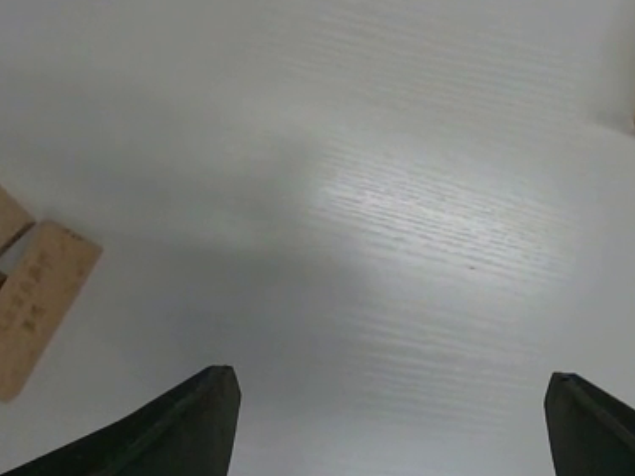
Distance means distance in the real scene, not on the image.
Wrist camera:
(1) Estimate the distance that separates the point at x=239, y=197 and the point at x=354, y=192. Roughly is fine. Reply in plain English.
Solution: roughly 2 inches
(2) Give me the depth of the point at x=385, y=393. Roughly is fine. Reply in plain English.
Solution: About 12 inches.
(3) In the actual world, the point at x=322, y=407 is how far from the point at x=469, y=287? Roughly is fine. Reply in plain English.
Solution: Approximately 4 inches.
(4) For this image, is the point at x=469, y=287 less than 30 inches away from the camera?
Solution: yep
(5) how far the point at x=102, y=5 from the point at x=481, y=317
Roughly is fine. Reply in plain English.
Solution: 8 inches or so.
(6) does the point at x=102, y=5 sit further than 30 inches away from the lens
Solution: nope
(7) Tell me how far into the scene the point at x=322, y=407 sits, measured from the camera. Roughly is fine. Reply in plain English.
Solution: That's 12 inches.
